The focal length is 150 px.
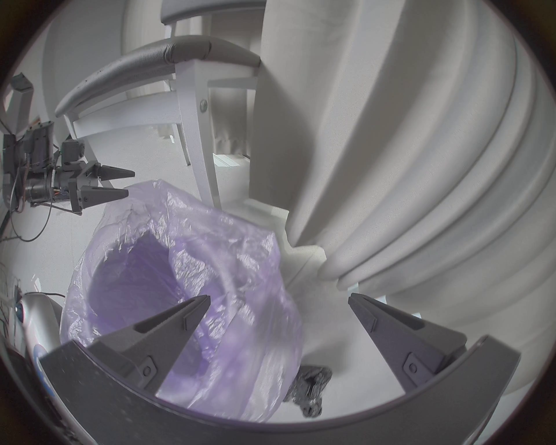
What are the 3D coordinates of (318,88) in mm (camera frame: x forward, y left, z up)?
(214, -77, 255)

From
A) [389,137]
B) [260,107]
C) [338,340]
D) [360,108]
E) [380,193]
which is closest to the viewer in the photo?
[360,108]

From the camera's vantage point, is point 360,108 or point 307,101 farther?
point 307,101

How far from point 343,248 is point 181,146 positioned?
72.7 cm

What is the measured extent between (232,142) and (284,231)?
45.5 centimetres

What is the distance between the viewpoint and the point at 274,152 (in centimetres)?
34.9

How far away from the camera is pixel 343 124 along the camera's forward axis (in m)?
0.177

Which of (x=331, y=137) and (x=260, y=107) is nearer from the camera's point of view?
(x=331, y=137)

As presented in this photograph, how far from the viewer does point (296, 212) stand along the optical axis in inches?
14.62

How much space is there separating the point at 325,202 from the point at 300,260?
22.1 cm

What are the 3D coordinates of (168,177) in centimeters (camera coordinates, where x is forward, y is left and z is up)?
(55.8, 49.0, 20.9)

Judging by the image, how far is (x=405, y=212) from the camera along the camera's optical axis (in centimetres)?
16.5

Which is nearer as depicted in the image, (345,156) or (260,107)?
(345,156)

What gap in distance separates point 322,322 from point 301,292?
101mm

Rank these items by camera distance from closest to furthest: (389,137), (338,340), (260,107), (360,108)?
(360,108) < (389,137) < (260,107) < (338,340)

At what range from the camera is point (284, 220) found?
52.2cm

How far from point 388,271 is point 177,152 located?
3.328 ft

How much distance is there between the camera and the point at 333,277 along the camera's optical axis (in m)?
0.366

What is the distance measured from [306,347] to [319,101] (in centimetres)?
55.4

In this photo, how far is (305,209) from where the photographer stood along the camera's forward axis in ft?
1.073

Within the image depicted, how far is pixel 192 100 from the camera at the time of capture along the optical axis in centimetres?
11.2

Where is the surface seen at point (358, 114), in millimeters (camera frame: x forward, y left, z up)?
(150, -104, 140)

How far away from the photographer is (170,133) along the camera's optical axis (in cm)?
71.6
